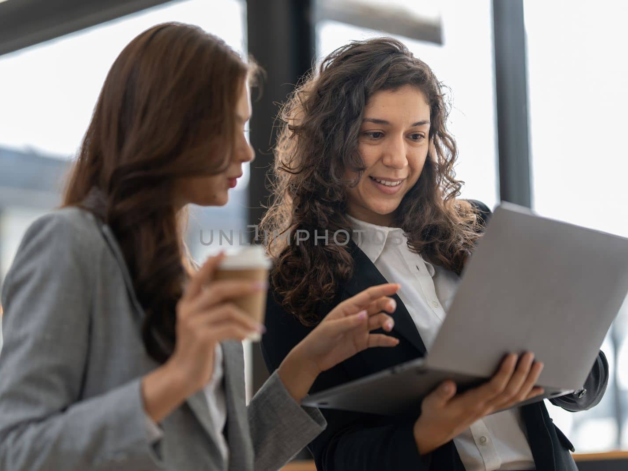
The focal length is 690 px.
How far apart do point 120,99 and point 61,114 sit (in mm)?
2761

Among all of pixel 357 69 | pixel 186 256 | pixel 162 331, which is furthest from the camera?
pixel 357 69

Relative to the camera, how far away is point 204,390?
106 cm

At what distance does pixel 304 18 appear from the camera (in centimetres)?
322

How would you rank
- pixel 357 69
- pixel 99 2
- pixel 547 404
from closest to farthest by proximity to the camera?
pixel 357 69, pixel 547 404, pixel 99 2

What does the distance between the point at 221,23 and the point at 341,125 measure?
1.91 m

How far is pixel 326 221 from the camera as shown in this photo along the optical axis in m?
1.62

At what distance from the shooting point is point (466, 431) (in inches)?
54.7

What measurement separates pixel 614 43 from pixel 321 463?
71.6 inches

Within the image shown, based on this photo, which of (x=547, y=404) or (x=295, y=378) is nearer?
(x=295, y=378)

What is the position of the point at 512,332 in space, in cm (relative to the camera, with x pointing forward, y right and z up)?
(108, 31, -15)

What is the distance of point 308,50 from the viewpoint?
3193 mm

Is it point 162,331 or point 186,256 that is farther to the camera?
point 186,256

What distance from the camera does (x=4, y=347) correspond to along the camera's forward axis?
943mm

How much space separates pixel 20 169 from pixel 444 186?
280cm

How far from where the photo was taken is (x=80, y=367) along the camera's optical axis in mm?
961

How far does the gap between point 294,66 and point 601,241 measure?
7.28ft

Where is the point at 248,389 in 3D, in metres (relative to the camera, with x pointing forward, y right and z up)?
(3.15, -0.30, -0.70)

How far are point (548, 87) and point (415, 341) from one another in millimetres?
1504

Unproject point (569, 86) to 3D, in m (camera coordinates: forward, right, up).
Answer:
(2.51, 0.92, 0.53)

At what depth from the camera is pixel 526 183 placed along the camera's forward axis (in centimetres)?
252

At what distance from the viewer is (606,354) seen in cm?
238

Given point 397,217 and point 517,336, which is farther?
point 397,217
